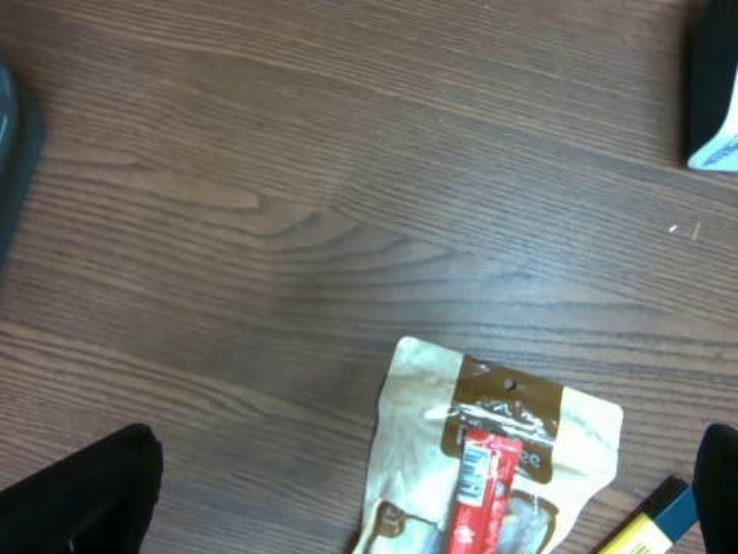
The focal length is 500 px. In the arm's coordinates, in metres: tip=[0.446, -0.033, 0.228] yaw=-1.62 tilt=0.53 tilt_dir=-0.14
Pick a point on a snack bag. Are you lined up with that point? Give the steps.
Snack bag: pixel (451, 393)
Spot straight below the gripper: (399, 355)
Gap right in the picture ≈ 0.033 m
Gap up in the picture ≈ -0.023 m
Picture right, in the arm's axes = (cos(yaw), sin(yaw)) = (cos(-1.62), sin(-1.62)) = (-0.049, -0.999)
Picture up, in the arm's axes = (-sin(yaw), cos(yaw)) = (0.999, -0.049)
Move = gap right · picture right + gap up · picture up = 0.033 · (-0.049, -0.999) + (-0.023) · (0.999, -0.049) = (-0.025, -0.032) m
New position = tip + move = (0.446, -0.033) + (-0.025, -0.032) = (0.421, -0.065) m
Length of the move = √((-0.025)² + (-0.032)²) = 0.041 m
Lined up (within 0.02 m)? 0.041 ≥ 0.02, so no
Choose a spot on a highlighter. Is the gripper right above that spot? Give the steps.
Highlighter: pixel (655, 530)
Spot straight below the gripper: (399, 355)
Gap right in the picture ≈ 0.162 m
Gap up in the picture ≈ -0.107 m
Picture right, in the arm's axes = (cos(yaw), sin(yaw)) = (cos(-1.62), sin(-1.62)) = (-0.049, -0.999)
Picture up, in the arm's axes = (-sin(yaw), cos(yaw)) = (0.999, -0.049)
Move = gap right · picture right + gap up · picture up = 0.162 · (-0.049, -0.999) + (-0.107) · (0.999, -0.049) = (-0.115, -0.157) m
New position = tip + move = (0.446, -0.033) + (-0.115, -0.157) = (0.331, -0.190) m
Length of the move = √((-0.115)² + (-0.157)²) = 0.195 m
Lined up (within 0.02 m)? 0.195 ≥ 0.02, so no
